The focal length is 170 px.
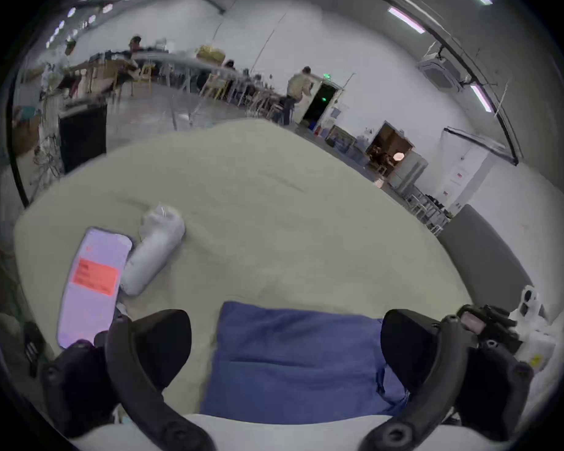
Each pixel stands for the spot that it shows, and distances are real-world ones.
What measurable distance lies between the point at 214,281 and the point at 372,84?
25.078 feet

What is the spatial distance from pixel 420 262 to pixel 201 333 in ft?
2.641

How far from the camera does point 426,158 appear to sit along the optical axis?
5.483m

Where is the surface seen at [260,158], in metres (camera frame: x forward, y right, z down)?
(0.536, -0.069, -0.217)

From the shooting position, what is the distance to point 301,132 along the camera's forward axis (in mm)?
5061

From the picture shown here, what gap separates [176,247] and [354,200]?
0.649m

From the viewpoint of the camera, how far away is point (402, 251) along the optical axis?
54.1cm

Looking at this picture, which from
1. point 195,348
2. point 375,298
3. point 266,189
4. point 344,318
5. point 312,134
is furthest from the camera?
point 312,134

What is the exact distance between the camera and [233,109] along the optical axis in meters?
3.556

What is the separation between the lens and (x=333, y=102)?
17.345ft

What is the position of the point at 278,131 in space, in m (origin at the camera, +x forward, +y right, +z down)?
(1.022, -0.025, -0.609)

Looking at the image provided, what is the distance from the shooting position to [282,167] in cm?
56.1

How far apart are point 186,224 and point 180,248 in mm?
45

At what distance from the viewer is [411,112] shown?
4.658 m

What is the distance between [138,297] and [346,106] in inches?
288.14

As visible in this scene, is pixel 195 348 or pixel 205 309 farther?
pixel 205 309

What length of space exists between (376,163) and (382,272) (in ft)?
26.960

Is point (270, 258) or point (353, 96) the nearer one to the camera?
point (270, 258)

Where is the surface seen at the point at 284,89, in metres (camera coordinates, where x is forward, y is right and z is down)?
(5.292, 0.084, -5.153)

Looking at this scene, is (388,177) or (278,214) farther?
(388,177)

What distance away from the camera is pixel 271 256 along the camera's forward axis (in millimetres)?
269

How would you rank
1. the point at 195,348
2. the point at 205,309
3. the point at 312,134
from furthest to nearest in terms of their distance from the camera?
the point at 312,134 → the point at 205,309 → the point at 195,348

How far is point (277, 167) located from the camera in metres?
0.541
